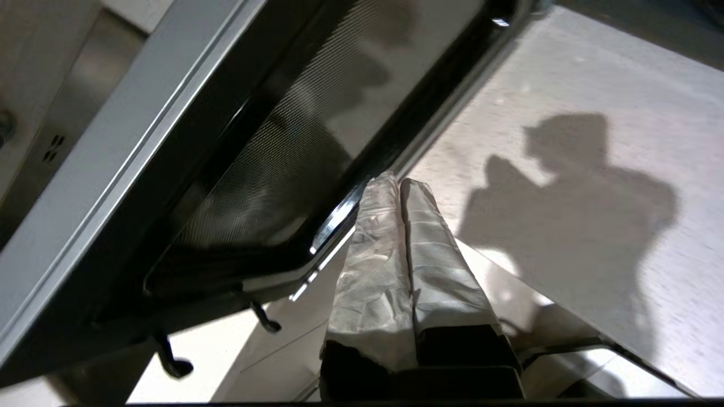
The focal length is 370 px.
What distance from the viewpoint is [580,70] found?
0.353 metres

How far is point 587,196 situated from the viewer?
0.345 m

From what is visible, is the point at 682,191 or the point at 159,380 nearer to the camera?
the point at 682,191

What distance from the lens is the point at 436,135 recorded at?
0.393 m

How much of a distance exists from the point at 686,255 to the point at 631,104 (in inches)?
5.62

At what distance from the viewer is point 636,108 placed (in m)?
0.337

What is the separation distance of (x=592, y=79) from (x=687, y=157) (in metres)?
0.106

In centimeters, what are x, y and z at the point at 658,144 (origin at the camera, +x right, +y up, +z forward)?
(26.5, 5.8, 33.0)

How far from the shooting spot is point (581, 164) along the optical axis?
34.8 centimetres

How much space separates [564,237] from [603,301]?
6.6 cm

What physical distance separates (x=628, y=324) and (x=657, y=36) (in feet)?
0.848

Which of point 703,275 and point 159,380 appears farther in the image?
point 159,380

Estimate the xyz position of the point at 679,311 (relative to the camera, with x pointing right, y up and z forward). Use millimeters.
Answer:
(272, -89, 318)

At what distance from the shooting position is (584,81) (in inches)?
13.85

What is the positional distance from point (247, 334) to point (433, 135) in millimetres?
312

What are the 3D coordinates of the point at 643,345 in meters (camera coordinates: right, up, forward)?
(0.246, -0.120, 0.324)

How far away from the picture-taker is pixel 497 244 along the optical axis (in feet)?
1.205

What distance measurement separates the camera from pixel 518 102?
1.212ft

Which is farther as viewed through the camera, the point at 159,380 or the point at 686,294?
the point at 159,380

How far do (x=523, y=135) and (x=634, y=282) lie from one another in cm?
16.6

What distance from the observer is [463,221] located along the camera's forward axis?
1.244ft
